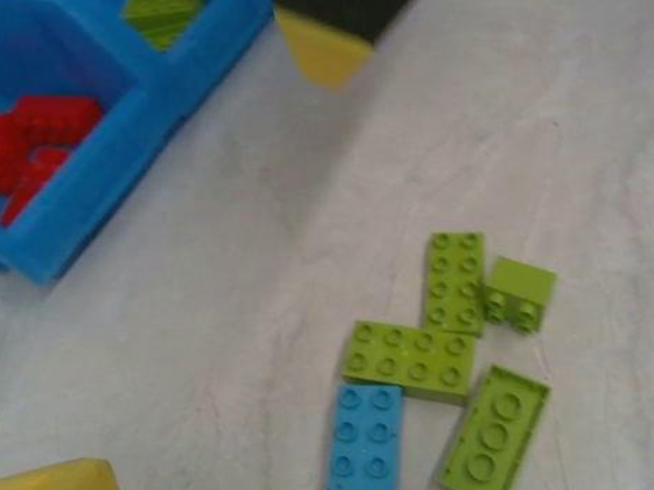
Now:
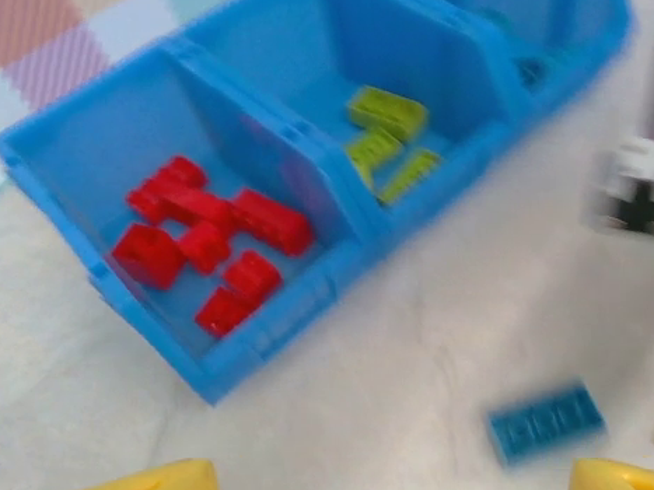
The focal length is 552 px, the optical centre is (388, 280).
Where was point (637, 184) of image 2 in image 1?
out of view
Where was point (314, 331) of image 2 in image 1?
[136, 201]
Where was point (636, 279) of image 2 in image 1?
[425, 60]
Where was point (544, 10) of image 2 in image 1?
out of view
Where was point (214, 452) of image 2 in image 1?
[61, 336]
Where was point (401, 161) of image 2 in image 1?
hidden
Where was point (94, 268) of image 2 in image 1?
out of view
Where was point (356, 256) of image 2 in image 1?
[145, 101]
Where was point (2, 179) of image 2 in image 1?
out of view
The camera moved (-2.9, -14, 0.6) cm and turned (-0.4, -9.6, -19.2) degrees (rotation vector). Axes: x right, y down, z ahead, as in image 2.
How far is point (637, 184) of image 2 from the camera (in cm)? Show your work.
Match in image 1: out of view, so can't triangulate
Depth ≈ 22.0 cm
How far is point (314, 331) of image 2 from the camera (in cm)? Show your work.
Match in image 1: (136, 201)
Lens distortion: small
Without the rotation = (136, 201) rotated by (0.4, 9.6, 19.2) degrees = (276, 142)
Disparity in y = 142 - 331 = -189 px
Pixels from centre = 142 - 280 = -138 px
Depth = (focal length × move down - pixels from centre × move ahead) / disparity = (552 × (-14) - (-138) × 0.6) / (-189) = (-7728 - (-82.8)) / (-189) = -7645.2 / (-189) = 40.5 cm
